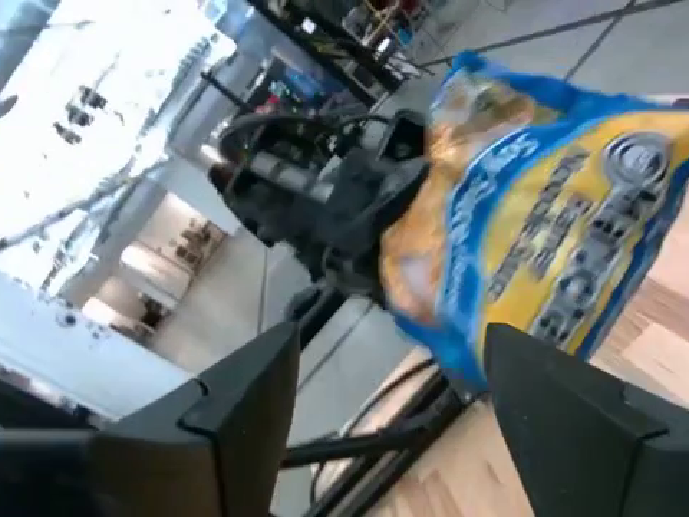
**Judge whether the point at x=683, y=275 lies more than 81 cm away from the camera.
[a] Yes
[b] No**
b

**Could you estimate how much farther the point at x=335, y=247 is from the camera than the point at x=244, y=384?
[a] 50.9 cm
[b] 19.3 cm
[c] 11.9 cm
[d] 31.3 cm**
b

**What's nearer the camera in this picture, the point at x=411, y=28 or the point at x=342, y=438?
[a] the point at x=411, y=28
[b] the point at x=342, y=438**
b

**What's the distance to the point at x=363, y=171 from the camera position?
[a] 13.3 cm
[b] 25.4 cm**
b

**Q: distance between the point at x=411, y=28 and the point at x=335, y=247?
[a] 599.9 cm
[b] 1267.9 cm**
a

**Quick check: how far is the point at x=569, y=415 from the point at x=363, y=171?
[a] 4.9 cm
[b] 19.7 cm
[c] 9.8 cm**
b

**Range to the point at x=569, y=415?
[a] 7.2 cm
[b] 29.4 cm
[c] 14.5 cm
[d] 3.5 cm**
a

